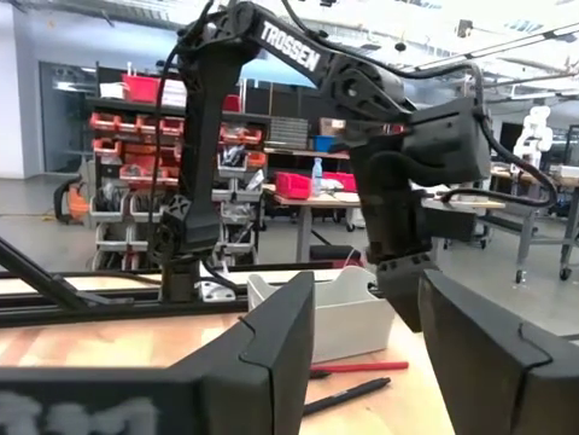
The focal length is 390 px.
Of the two, point (x=456, y=140) and point (x=521, y=296), the one nearest the camera is point (x=456, y=140).
Of the two, point (x=127, y=352) and point (x=16, y=58), the one nearest the camera is point (x=127, y=352).
The depth of point (x=53, y=117) is 16.6 feet.
Measured from the camera, point (x=3, y=70) is 15.5 feet away.
Point (x=129, y=42) lies at roughly 16.7 feet from the camera.
In the real scene, point (x=53, y=117) and point (x=127, y=352) are separated by 17.9 feet, point to point.
